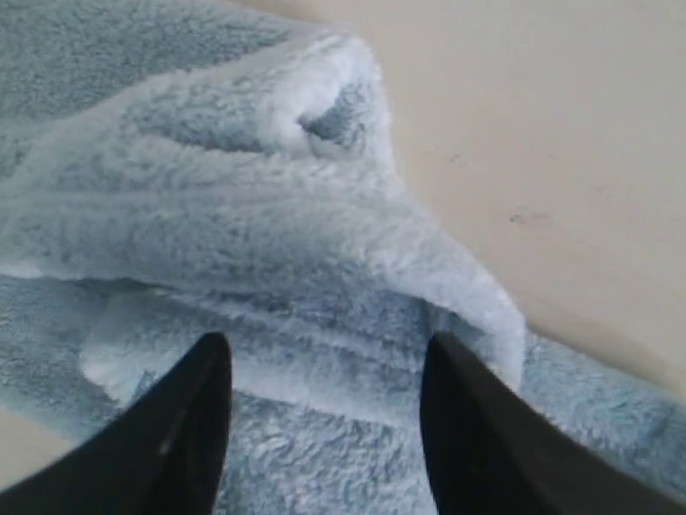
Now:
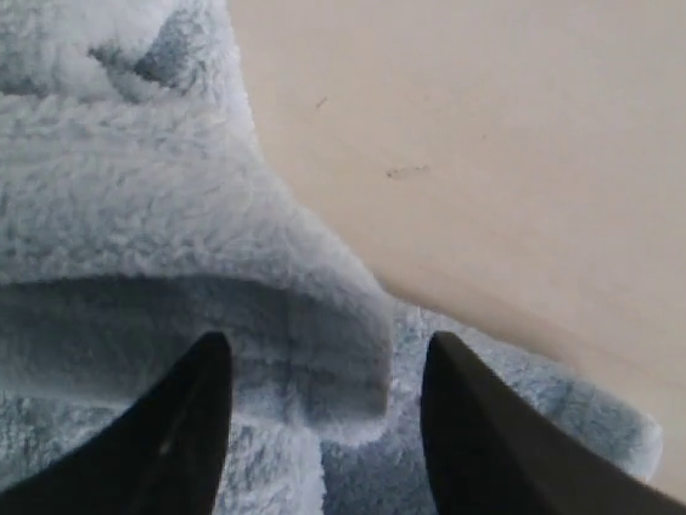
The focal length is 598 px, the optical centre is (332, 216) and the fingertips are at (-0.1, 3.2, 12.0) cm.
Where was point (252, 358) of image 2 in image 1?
[400, 367]
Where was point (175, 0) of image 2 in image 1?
[348, 78]
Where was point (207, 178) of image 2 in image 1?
[389, 217]
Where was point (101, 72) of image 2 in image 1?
[303, 135]
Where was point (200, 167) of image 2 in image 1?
[382, 209]
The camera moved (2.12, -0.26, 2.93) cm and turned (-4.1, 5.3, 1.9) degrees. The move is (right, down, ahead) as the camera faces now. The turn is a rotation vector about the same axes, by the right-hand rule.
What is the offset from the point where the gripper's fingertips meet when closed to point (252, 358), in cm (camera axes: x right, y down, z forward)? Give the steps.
Match in image 1: (400, 367)
Lens distortion: small
With the camera's turn undone = (400, 367) rotated by (4.1, -5.3, -1.9) degrees = (348, 320)
Disparity in x = 348 - 252 = 96 px
Pixels from centre = 348 - 332 = 16 px
Depth = (focal length * move right - pixels from centre * move ahead) / disparity = (598 * 2.12 - 16 * 2.93) / 96 = (1267.76 - 46.88) / 96 = 1220.88 / 96 = 12.7 cm
Right of the camera = (x - centre x) * depth / focal length = (252 - 332) * 12.7 / 598 = -1.7 cm
Down from the camera = (y - centre y) * depth / focal length = (358 - 216) * 12.7 / 598 = 3.0 cm
From the fingertips = (right, down, depth) - fingertips = (-1.7, 3.0, 12.7) - (-0.1, 3.2, 12.0) = (-1.6, -0.2, 0.7) cm
Would the fingertips close on that exact spot? maybe
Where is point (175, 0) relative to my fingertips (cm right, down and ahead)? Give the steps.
Match in image 1: (348, 78)
Lens distortion: small
With the camera's turn undone = (348, 78) rotated by (4.1, -5.3, -1.9) degrees = (287, 32)
Disparity in x = 287 - 175 = 112 px
Pixels from centre = 287 - 332 = -45 px
Depth = (focal length * move right - pixels from centre * move ahead) / disparity = (598 * 2.12 - (-45) * 2.93) / 112 = (1267.76 - (-131.85)) / 112 = 1399.61 / 112 = 12.5 cm
Right of the camera = (x - centre x) * depth / focal length = (175 - 332) * 12.5 / 598 = -3.3 cm
Down from the camera = (y - centre y) * depth / focal length = (0 - 216) * 12.5 / 598 = -4.5 cm
From the fingertips = (right, down, depth) - fingertips = (-3.3, -4.5, 12.5) - (-0.1, 3.2, 12.0) = (-3.2, -7.7, 0.5) cm
Would the fingertips close on that exact spot? no
